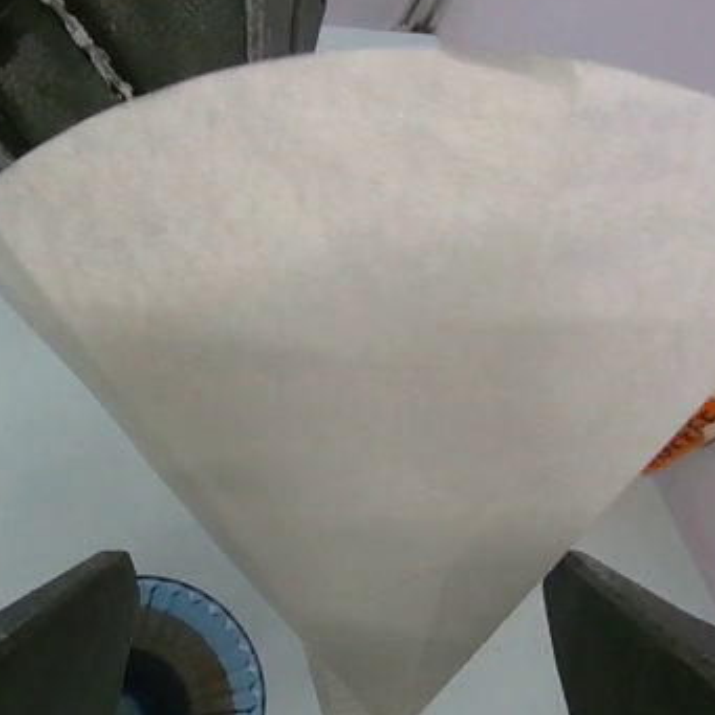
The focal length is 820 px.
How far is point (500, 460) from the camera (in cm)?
12.4
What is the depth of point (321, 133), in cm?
11.0
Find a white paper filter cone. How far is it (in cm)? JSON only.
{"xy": [399, 302], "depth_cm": 11.5}
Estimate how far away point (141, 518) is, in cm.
54.4
